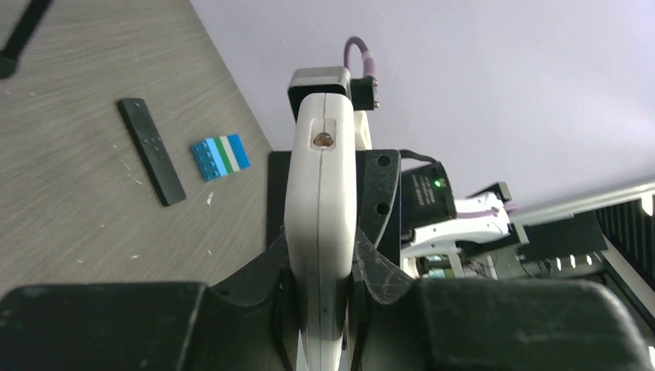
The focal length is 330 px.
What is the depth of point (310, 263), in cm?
8.0
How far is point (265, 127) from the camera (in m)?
0.792
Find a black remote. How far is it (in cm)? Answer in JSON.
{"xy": [133, 108], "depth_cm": 43.6}
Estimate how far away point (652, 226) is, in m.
3.479
